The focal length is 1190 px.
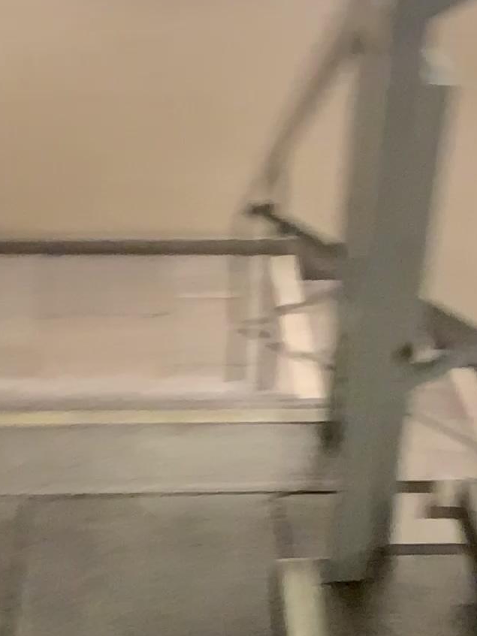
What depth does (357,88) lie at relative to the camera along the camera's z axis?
1.51 meters

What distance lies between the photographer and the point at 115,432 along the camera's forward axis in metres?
2.51

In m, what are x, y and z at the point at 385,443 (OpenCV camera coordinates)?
(0.23, 0.20, 1.86)

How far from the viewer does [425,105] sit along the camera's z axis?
150 centimetres

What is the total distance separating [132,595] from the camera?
2.07m

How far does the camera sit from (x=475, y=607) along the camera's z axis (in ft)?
5.92

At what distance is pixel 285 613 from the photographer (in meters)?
1.78

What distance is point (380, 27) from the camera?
4.79 ft

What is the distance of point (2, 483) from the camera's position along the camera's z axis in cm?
234

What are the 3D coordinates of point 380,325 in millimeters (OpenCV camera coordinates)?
(203, 11, 1704)

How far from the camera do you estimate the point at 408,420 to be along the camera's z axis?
5.99ft
